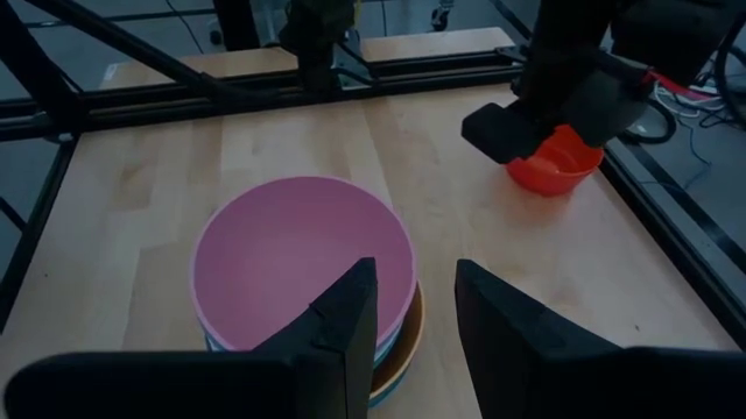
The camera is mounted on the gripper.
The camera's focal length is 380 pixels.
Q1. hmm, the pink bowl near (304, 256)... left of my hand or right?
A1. left

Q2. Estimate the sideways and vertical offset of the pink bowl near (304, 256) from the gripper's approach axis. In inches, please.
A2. 2.8 left, 3.6 down

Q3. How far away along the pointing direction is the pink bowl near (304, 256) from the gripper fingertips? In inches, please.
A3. 7.4

